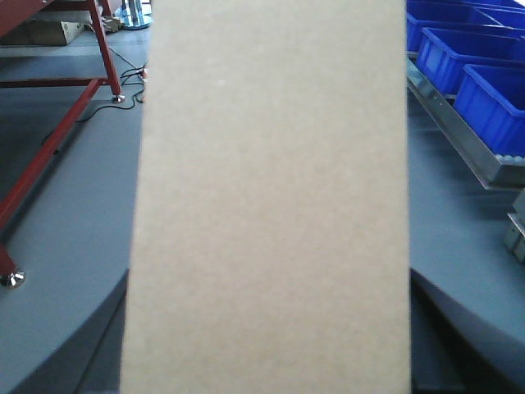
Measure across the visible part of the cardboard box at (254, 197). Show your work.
Actual size ≈ 5.0 cm
Opposite edges: (137, 197), (408, 197)
Size in pixels = 408 − 137 = 271 px
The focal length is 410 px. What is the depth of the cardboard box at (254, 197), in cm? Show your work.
Distance = focal length × actual size ÷ size in pixels = 410 × 5.0 ÷ 271 = 7.6 cm
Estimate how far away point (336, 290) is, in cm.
7.2
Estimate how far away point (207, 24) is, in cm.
7.6
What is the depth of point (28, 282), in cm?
105.4
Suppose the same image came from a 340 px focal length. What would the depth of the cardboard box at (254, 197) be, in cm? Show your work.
Distance = focal length × actual size ÷ size in pixels = 340 × 5.0 ÷ 271 = 6.3 cm
